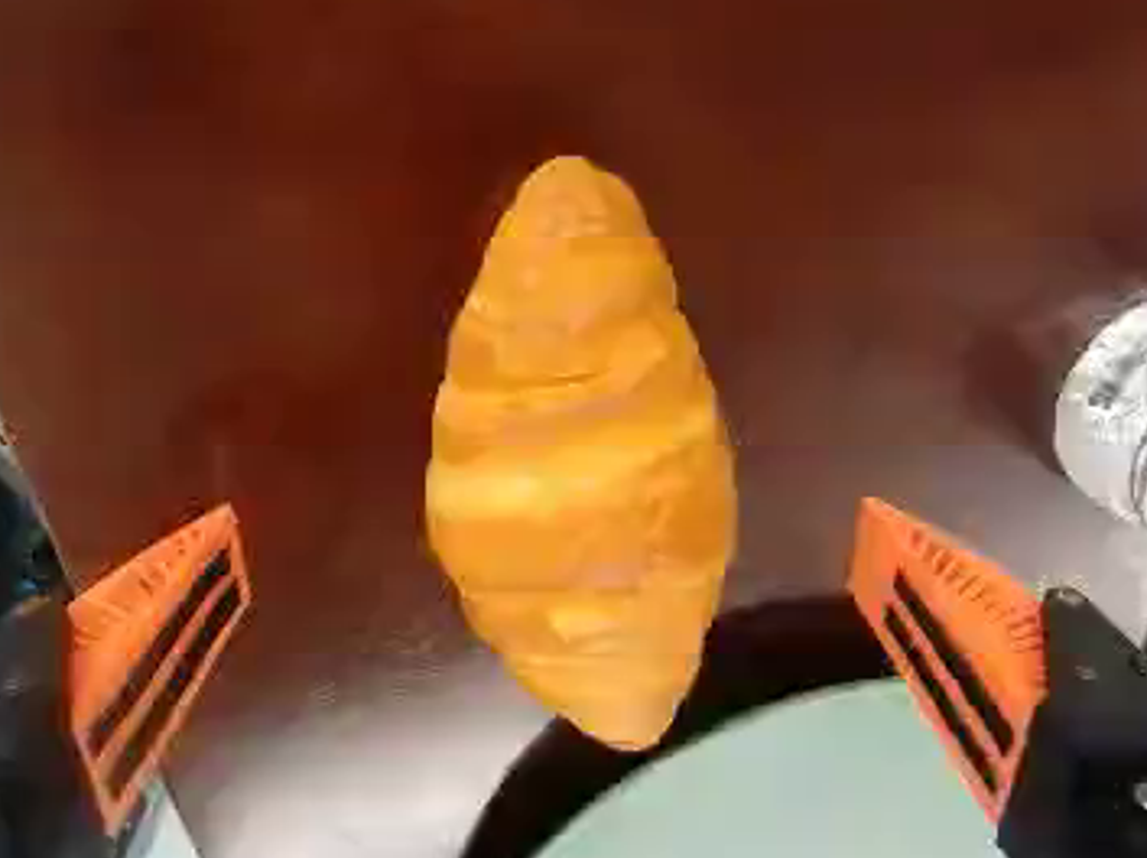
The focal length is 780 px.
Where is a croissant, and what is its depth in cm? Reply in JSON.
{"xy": [576, 489], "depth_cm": 15.3}
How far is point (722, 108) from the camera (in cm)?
18.0
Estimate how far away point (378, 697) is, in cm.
21.2
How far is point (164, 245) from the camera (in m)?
0.171
